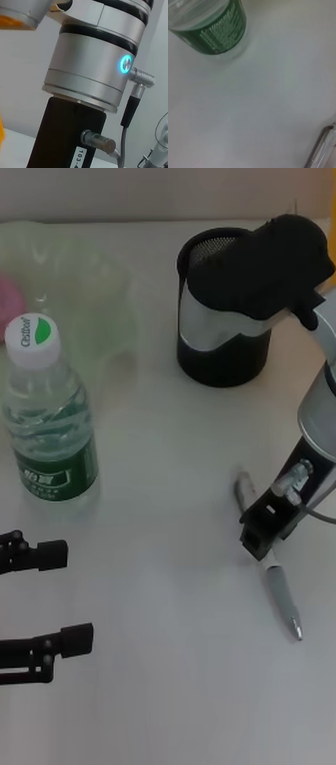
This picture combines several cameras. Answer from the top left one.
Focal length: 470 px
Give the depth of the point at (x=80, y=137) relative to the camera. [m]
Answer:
It's roughly 0.306m from the lens.
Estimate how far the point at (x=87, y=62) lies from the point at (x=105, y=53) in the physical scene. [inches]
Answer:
0.5in or so.
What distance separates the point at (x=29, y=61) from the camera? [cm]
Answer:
Its depth is about 88.2cm.
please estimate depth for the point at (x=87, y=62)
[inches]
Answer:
The depth is 11.9in.
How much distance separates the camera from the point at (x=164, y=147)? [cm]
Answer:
Around 201.8cm.
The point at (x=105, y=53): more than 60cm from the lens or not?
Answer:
No.
